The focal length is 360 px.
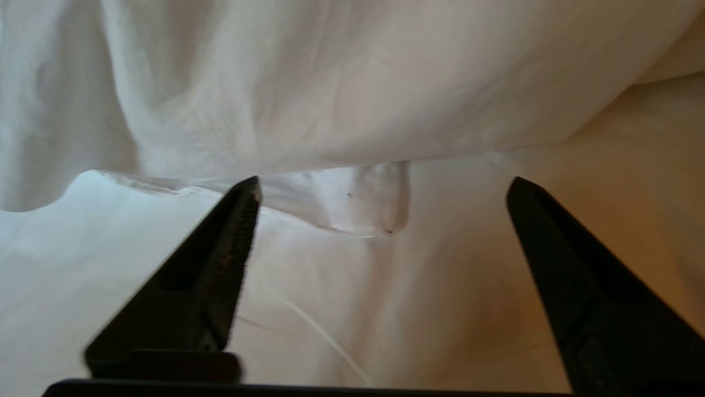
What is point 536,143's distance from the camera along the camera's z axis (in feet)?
0.504

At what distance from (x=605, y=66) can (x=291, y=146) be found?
0.377 feet

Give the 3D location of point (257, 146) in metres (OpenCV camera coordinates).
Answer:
(-0.040, -0.024, 0.149)

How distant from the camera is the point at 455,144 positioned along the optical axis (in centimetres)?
15.1

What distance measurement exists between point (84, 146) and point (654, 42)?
0.228 metres

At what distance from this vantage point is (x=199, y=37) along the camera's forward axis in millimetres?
130

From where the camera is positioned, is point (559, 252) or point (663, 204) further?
point (663, 204)

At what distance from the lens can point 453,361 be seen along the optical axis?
125 mm

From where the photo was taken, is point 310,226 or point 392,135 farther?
point 310,226

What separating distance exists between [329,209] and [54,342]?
0.165 m

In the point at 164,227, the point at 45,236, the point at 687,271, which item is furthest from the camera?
the point at 45,236

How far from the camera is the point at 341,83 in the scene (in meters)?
0.134

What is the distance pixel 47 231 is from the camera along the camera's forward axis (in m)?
0.256

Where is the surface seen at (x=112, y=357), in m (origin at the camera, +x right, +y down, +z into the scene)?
(-0.042, 0.026, 0.061)

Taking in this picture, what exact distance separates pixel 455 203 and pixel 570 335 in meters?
0.085

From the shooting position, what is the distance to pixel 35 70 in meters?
0.129

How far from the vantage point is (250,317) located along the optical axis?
6.19 inches

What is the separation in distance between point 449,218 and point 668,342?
96 mm

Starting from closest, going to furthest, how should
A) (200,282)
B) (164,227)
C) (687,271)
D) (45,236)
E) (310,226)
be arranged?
1. (200,282)
2. (687,271)
3. (310,226)
4. (164,227)
5. (45,236)

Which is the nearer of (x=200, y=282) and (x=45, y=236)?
(x=200, y=282)

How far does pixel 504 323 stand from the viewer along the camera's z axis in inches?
5.00

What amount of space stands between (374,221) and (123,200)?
7.42 inches

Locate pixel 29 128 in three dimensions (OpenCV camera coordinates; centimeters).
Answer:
(-13.0, -3.0, 14.3)
